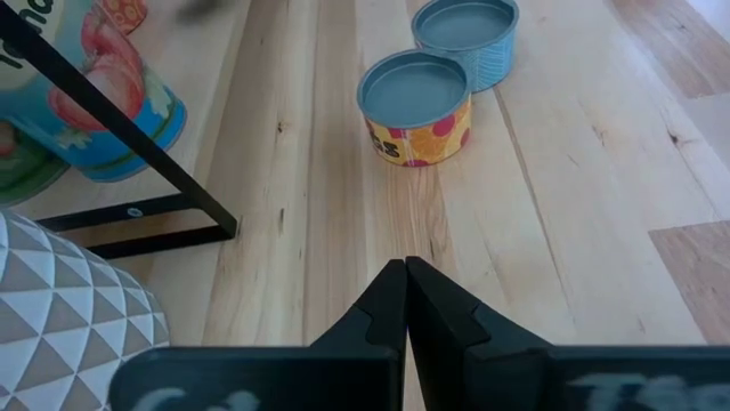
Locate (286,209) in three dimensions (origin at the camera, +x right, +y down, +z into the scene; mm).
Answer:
(-49, 0, 222)

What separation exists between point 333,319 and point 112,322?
9.4 cm

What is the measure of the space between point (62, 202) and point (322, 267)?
147 mm

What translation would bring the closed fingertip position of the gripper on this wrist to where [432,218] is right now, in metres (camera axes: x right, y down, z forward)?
(0.024, -0.014, 0.087)

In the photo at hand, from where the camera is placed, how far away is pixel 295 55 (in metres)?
0.308

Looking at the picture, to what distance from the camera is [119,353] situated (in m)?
0.152

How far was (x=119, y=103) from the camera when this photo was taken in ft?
0.563

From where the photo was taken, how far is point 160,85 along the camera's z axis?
0.659 feet

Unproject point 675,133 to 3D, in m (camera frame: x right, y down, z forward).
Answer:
(0.161, -0.040, 0.192)

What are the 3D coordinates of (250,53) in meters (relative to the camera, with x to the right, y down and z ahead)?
(-0.105, -0.139, 0.327)

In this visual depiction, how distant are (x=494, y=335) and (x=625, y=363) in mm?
28

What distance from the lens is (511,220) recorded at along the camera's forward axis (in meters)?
0.186

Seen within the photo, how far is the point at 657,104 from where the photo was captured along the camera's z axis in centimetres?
20.4

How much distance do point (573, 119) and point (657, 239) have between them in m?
0.081

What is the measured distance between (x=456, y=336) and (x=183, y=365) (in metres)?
0.042

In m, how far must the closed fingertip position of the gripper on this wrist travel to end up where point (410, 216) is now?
0.093

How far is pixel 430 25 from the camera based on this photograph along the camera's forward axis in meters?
0.241

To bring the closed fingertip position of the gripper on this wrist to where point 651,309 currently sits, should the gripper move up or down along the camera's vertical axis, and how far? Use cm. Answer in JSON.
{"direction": "down", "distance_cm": 2.2}

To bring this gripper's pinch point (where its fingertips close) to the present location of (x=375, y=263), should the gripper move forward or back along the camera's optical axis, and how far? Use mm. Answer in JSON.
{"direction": "forward", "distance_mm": 80}

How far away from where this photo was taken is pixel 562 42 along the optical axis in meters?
0.246

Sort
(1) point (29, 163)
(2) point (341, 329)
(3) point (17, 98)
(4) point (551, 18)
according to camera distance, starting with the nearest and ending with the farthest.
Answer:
(2) point (341, 329) < (3) point (17, 98) < (1) point (29, 163) < (4) point (551, 18)

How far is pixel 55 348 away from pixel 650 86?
1.014 ft

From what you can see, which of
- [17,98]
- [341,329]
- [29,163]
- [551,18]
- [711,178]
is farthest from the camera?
[551,18]

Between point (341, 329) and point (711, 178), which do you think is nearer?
point (341, 329)

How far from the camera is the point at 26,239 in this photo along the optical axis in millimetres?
135

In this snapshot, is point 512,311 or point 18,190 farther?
point 18,190

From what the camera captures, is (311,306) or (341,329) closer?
(341,329)
